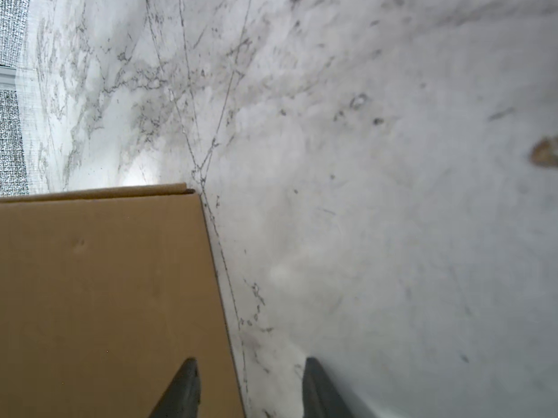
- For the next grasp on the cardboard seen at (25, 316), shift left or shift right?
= left
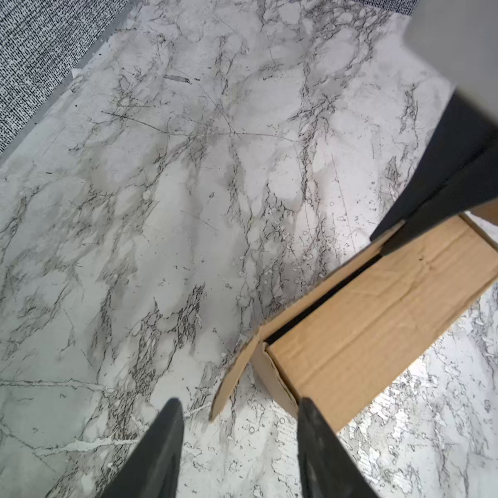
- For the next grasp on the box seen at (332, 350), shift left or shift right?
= right
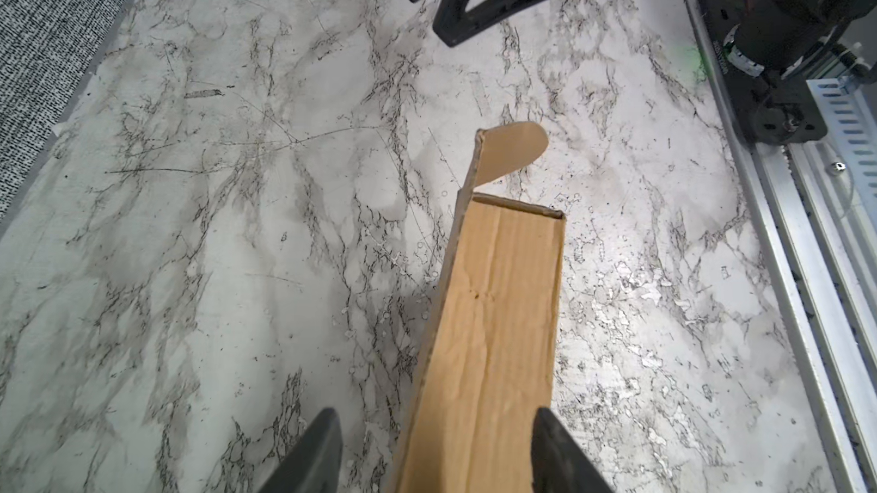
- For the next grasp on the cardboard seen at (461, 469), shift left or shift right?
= right
